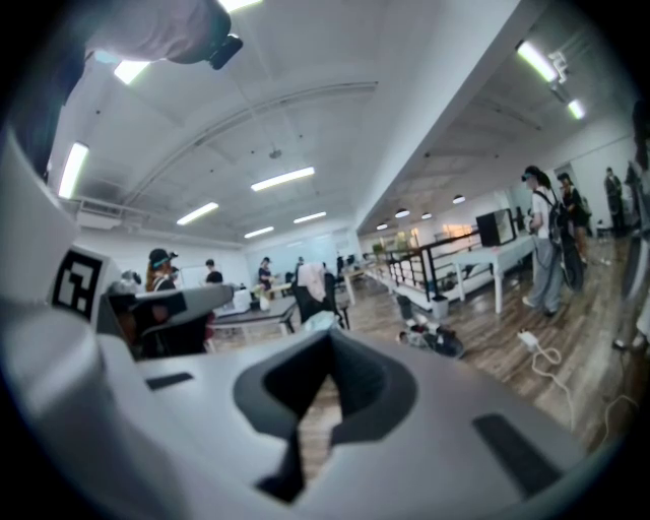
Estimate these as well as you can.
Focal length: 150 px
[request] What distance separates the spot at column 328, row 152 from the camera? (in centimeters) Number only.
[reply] 337.5
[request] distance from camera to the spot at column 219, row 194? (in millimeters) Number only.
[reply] 3685
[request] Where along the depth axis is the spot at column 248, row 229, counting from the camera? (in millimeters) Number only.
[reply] 5848
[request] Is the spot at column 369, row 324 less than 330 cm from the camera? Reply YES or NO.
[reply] YES
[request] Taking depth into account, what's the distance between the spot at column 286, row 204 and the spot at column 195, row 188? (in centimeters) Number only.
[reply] 338.3
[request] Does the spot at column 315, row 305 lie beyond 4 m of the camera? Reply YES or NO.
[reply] NO
